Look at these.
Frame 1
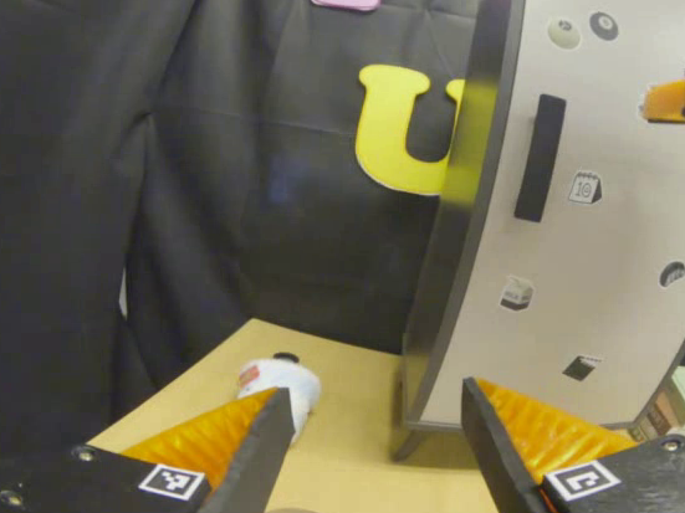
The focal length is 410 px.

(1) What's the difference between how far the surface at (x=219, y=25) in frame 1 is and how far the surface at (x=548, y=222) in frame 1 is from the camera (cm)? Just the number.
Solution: 39.4
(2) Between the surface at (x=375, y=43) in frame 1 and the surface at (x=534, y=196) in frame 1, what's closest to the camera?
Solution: surface at (x=534, y=196) in frame 1
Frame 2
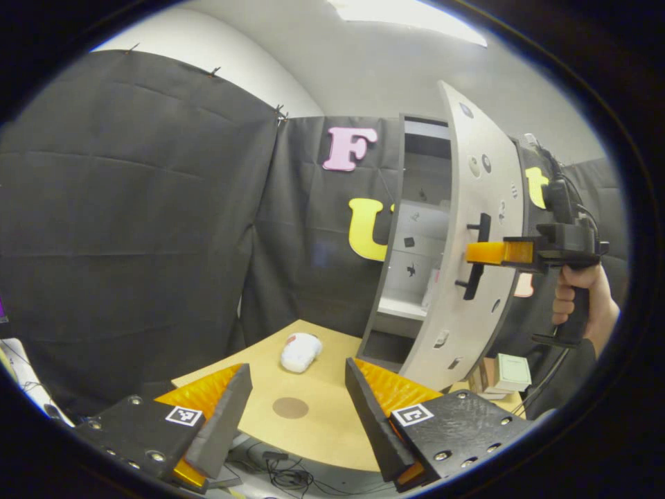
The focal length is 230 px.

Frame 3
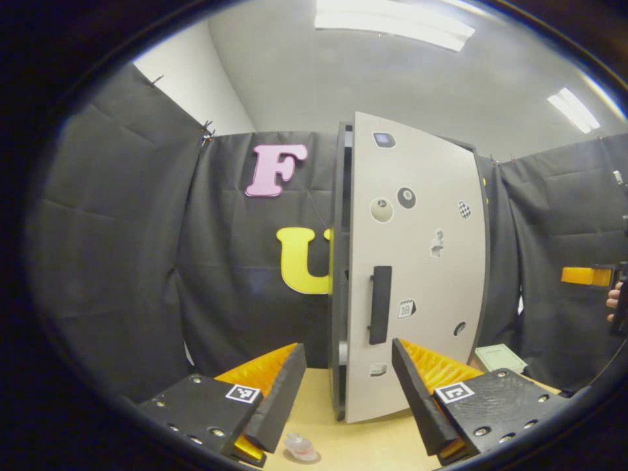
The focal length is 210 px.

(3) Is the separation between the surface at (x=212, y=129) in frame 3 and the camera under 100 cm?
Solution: no
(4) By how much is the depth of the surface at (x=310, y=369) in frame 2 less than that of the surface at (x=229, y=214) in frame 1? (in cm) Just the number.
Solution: 18.2
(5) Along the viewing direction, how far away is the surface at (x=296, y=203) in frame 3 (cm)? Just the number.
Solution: 102.2
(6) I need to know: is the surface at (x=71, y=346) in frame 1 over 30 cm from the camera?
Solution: yes
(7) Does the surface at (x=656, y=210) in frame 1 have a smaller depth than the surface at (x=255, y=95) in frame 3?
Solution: yes
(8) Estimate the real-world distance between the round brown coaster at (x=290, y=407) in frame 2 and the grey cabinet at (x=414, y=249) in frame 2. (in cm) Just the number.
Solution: 70.7
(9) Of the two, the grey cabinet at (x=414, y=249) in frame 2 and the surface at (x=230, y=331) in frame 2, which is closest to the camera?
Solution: grey cabinet at (x=414, y=249) in frame 2
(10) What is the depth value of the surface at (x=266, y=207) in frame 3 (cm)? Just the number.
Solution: 102.0
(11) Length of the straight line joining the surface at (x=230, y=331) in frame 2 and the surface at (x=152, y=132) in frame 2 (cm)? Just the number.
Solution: 122.8
